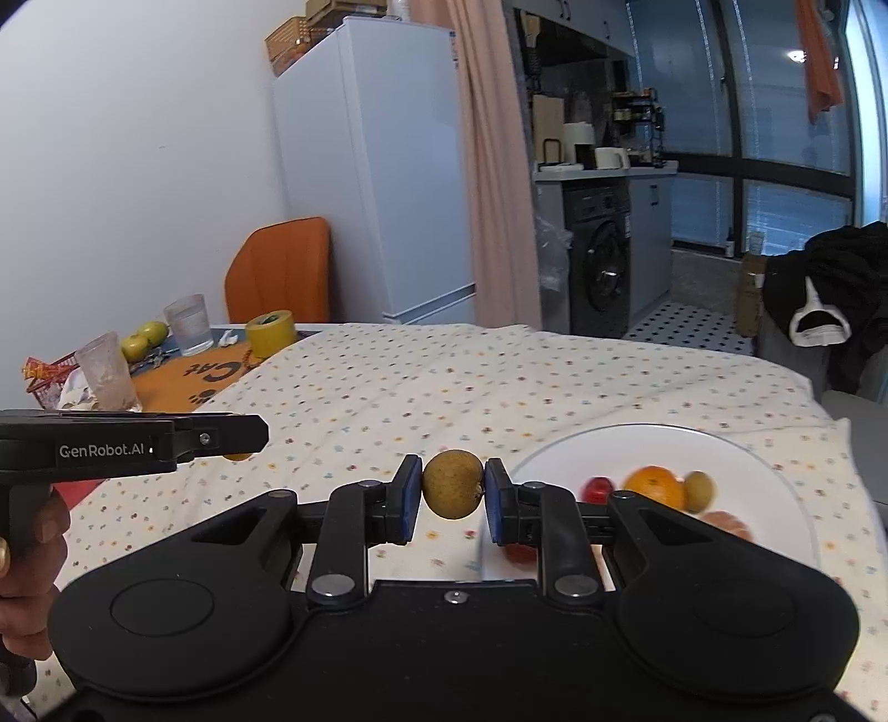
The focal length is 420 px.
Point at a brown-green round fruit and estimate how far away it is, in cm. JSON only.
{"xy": [453, 484], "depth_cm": 12.7}
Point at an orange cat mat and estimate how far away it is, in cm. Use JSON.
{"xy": [206, 378], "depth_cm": 56.7}
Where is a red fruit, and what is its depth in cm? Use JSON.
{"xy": [597, 489], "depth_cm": 25.6}
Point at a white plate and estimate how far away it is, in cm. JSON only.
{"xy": [777, 489], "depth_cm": 20.2}
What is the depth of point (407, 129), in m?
0.988
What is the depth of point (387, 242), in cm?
105.1
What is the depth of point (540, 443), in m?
0.332
